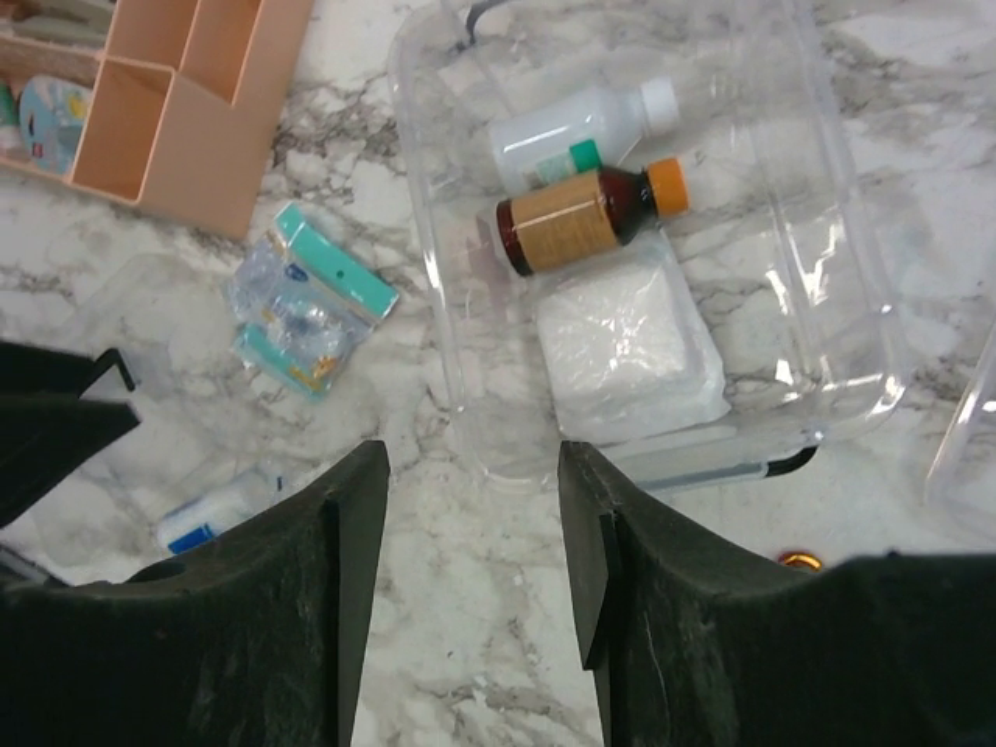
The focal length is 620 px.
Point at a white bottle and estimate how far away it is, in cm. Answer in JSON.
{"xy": [557, 140], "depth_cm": 32.4}
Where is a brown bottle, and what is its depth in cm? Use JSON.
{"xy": [585, 217], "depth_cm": 31.6}
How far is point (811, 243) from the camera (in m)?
0.320
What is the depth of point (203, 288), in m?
0.456
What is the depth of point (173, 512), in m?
0.426
